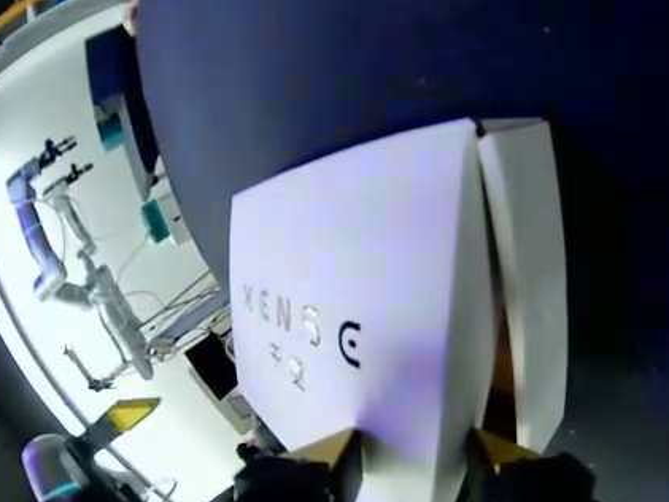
Input: If I'm looking through this camera, how far away is point (474, 364) in mm? Number only.
Output: 86
Input: Can you tell me whether point (312, 375) or point (270, 75) is closer to the camera?
Output: point (312, 375)
Input: Distance from camera to point (318, 239) minus distance to point (374, 302): what is it in mm? Number only.
Output: 28
